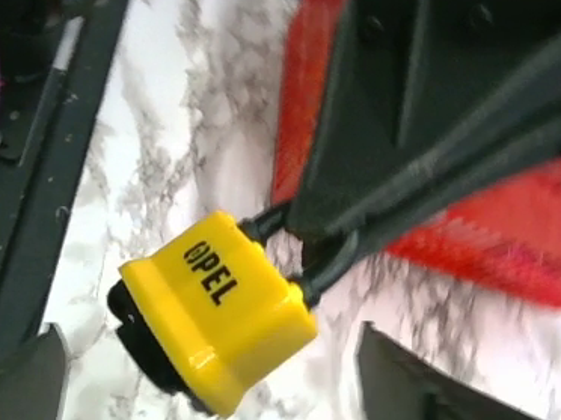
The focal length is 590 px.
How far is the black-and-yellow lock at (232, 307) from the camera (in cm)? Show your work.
True size ~ 4.2 cm
Edge pixels: (138, 362), (285, 277)
Size in the image = sqrt((285 - 138)**2 + (362 - 277)**2) = 170 px
Depth = focal length * true size / size in the image = 590 * 4.2 / 170 = 14.6 cm
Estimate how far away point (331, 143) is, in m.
0.163
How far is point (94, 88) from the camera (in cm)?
53.2
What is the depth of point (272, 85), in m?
0.632
